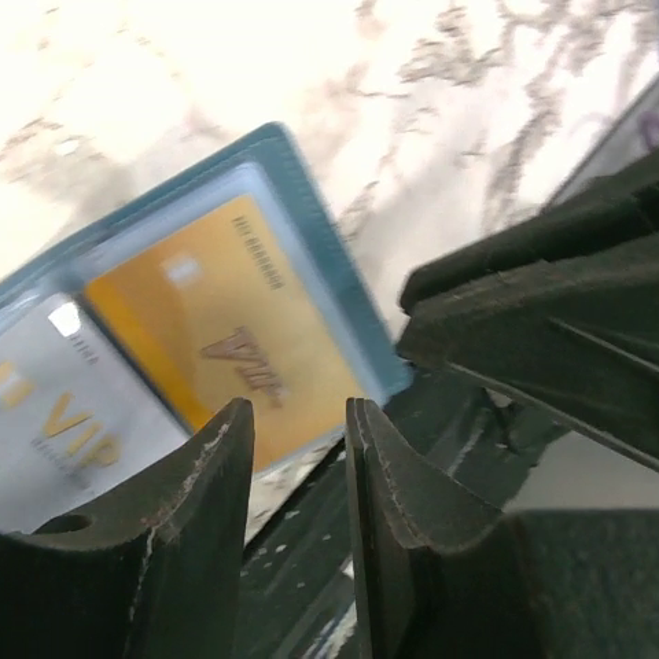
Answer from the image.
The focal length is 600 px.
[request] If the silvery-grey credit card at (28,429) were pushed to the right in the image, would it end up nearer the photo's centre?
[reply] yes
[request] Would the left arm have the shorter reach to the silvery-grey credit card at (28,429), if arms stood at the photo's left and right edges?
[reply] yes
